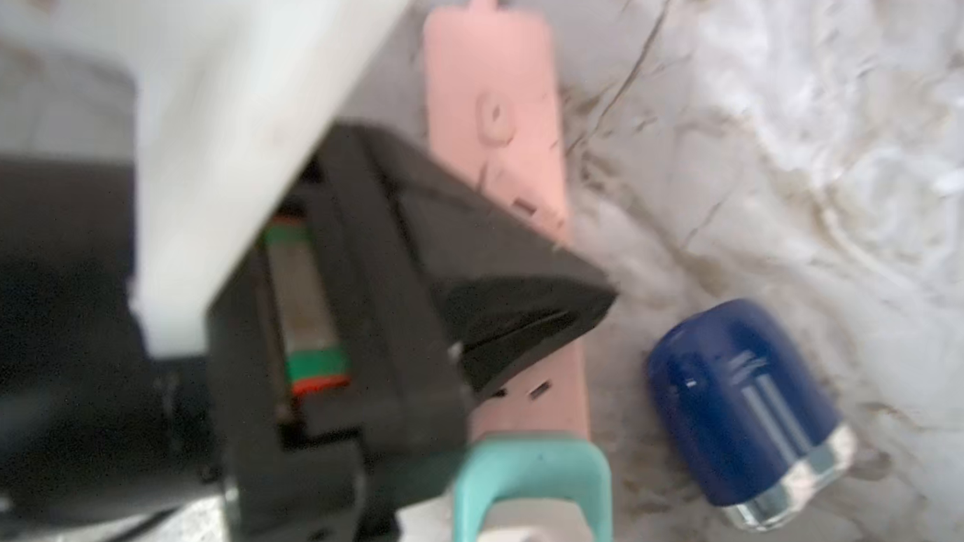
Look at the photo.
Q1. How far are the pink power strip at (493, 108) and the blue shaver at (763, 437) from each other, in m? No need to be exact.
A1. 0.13 m.

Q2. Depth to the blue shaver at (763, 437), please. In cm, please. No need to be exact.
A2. 15 cm.

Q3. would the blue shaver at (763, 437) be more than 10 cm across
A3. No.

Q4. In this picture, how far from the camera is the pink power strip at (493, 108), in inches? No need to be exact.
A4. 6 in.

